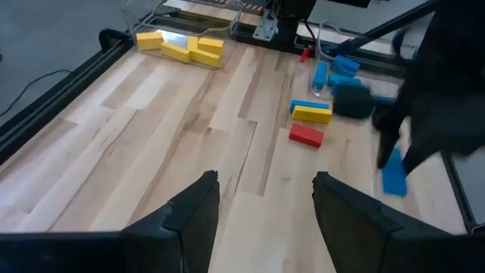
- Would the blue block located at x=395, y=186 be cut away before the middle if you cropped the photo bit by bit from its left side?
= no
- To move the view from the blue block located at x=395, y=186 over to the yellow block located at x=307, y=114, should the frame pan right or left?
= left
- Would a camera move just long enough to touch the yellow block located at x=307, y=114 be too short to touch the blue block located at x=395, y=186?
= no
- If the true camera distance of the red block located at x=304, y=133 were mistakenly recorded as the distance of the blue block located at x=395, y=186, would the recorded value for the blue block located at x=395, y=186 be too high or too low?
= too high
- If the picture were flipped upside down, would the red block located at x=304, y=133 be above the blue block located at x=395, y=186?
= no
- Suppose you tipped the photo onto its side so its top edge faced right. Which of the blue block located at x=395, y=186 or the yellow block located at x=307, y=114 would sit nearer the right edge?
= the yellow block
